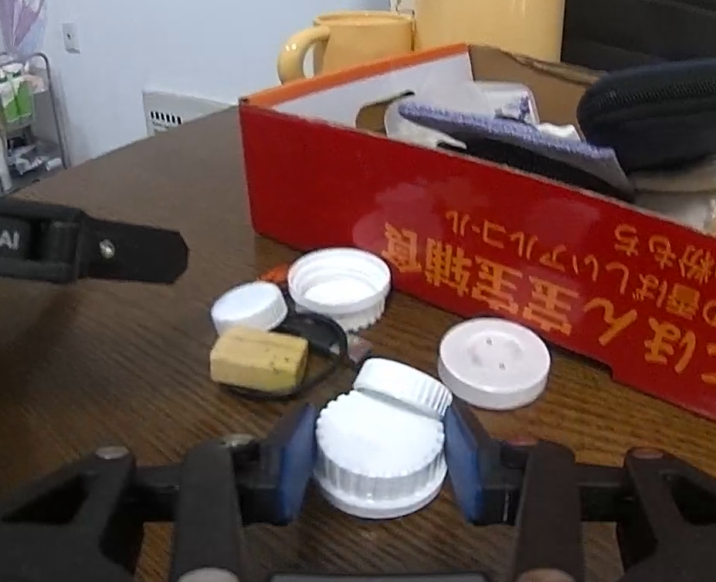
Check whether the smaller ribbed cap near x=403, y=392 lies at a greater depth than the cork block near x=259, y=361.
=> no
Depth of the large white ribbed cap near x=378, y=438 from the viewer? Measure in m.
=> 0.131 metres
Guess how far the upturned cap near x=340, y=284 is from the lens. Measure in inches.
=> 9.0 inches
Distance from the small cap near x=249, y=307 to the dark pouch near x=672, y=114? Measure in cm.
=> 17.1 centimetres
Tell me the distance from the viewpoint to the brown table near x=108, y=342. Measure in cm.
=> 22.5 centimetres
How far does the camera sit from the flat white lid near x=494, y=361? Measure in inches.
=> 7.8 inches
